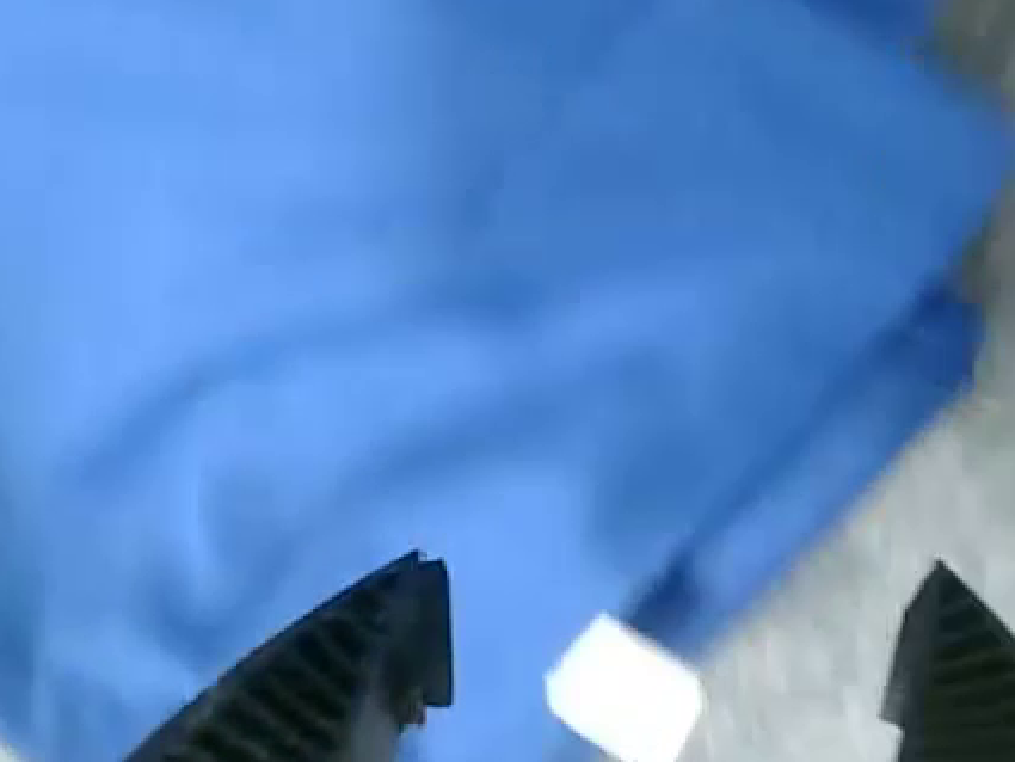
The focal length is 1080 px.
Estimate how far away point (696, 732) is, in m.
0.17
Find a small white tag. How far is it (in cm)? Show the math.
Position in the image: (619, 689)
Edge pixels: (597, 743), (658, 649)
Size in pixels = sqrt((658 - 597)**2 + (743 - 649)**2) = 112 px
Actual size ~ 1.6 cm
Depth = focal length * actual size / size in pixels = 1080 * 1.6 / 112 = 15.4 cm
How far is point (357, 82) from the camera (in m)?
0.15
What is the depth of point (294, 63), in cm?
15.7
